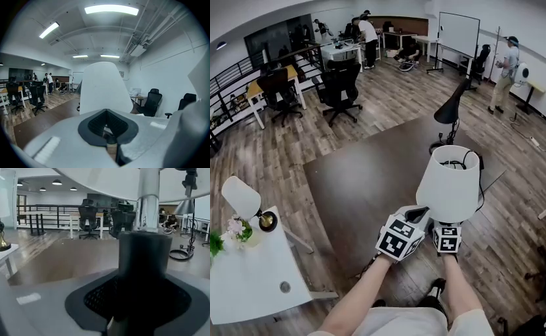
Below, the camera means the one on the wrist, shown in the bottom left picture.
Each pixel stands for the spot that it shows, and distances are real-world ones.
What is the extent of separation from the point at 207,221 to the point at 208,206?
0.488 metres

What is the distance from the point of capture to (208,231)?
2115 millimetres

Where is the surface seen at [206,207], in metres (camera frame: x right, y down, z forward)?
(2.950, -1.159, 1.722)

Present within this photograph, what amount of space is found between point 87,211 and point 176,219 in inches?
143.45

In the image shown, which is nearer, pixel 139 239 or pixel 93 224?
pixel 139 239

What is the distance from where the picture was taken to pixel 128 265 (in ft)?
0.238

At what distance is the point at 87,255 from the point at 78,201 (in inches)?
181.97

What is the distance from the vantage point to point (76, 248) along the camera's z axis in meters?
0.705

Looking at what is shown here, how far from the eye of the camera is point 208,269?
33.6 cm

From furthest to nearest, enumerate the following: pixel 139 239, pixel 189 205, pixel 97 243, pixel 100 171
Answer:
pixel 97 243 > pixel 189 205 > pixel 100 171 > pixel 139 239

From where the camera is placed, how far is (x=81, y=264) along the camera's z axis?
52.5cm

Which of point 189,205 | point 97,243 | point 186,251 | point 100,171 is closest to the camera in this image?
point 100,171

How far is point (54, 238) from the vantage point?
303.6cm

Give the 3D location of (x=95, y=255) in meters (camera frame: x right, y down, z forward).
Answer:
(-0.056, 0.023, 0.607)

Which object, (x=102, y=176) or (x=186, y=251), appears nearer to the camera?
(x=102, y=176)

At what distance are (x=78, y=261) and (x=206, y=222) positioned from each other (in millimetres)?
3623

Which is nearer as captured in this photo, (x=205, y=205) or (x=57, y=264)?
(x=57, y=264)

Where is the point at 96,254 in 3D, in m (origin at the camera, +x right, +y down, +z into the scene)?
(-0.050, 0.016, 0.622)

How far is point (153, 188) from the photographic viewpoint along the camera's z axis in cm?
6.0

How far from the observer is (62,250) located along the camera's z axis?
27.00 inches

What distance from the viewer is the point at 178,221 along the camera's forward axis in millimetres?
3551

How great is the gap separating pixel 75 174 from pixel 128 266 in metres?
0.142

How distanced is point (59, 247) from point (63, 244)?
0.052 meters
